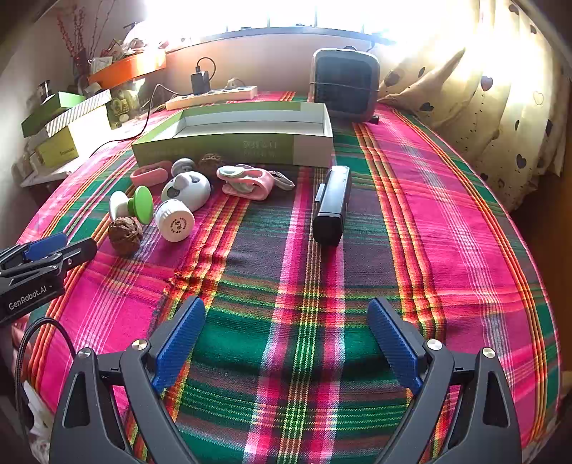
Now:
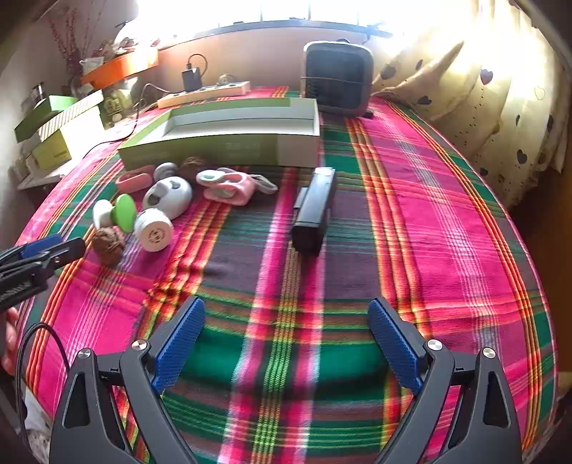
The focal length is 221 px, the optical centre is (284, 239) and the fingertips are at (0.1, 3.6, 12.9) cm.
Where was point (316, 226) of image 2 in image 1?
[339, 216]
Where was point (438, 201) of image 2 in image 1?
[443, 200]
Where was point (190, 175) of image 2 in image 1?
[207, 170]
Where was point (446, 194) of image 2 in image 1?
[450, 194]
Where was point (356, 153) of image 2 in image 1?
[365, 155]
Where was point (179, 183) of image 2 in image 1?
[198, 177]
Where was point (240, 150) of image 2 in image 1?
[257, 149]
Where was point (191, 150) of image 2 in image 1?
[207, 148]
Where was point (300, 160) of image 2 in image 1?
[314, 159]
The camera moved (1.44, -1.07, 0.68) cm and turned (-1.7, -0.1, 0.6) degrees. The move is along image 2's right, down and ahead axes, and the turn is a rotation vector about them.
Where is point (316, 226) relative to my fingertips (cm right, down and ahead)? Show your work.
Match in image 1: (339, 216)
Lens distortion: small
Without the rotation = (339, 216) rotated by (1.7, 0.1, -0.6) degrees = (339, 209)
Shift in x = 339 - 316 = 23 px
Pixels from centre = 339 - 284 = 55 px
Depth = (focal length · move right - pixels from centre · move ahead) / shift = (221 · 1.44 - 55 · 0.68) / 23 = (318.24 - 37.4) / 23 = 280.84 / 23 = 12.2 cm
Right of the camera = (x - centre x) · depth / focal length = (316 - 284) · 12.2 / 221 = 1.8 cm
Down from the camera = (y - centre y) · depth / focal length = (226 - 239) · 12.2 / 221 = -0.7 cm
Offset = (right, down, depth) - fingertips = (1.8, -0.7, 12.2) - (0.1, 3.6, 12.9) = (1.7, -4.3, -0.7) cm
Between the fingers? no
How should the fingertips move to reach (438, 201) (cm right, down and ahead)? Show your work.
Match in image 1: (443, 200)
Lens distortion: too large to triangulate
Depth ≈ 18.0 cm
Right of the camera ≈ 15.6 cm
Down from the camera ≈ -3.8 cm
Offset = (right, down, depth) - fingertips = (15.6, -3.8, 18.0) - (0.1, 3.6, 12.9) = (15.5, -7.4, 5.1) cm
Between the fingers? no
